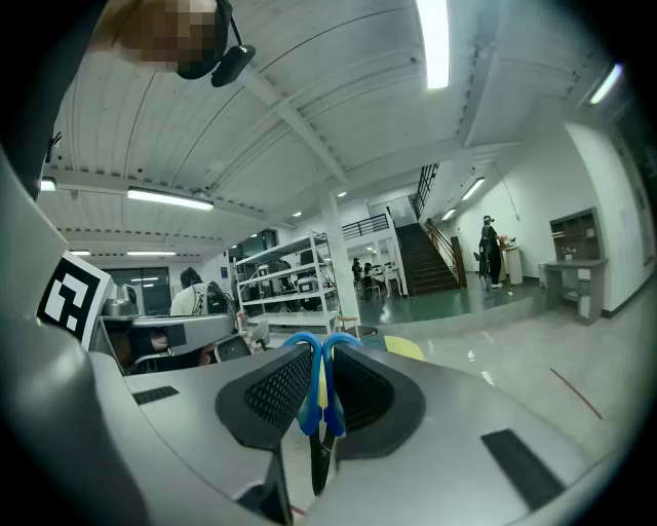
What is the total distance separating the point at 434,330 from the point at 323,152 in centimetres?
281.1

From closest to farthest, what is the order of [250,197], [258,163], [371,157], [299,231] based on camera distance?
[258,163]
[371,157]
[250,197]
[299,231]

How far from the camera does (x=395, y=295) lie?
403.2 centimetres

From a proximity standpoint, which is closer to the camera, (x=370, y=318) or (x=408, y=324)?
(x=408, y=324)

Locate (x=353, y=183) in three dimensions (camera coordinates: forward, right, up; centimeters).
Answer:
(229.2, 44.0, 134.2)

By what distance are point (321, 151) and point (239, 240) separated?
10.174 ft

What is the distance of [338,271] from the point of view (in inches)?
95.94

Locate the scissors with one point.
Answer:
[317,384]

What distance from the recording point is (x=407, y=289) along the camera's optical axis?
356.4 cm

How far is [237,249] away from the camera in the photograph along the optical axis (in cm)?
545.9

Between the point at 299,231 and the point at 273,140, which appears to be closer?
the point at 273,140

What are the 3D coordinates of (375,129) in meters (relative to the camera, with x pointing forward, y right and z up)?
(1.490, 0.601, 1.683)

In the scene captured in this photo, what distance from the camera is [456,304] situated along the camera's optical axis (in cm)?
212.2

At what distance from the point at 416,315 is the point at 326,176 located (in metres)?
2.704

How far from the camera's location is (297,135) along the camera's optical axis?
1.451 metres

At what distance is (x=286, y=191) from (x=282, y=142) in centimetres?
107.5

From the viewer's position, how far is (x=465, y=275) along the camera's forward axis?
2.943 m

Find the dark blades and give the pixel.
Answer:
(320, 464)

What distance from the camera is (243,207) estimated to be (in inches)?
102.95
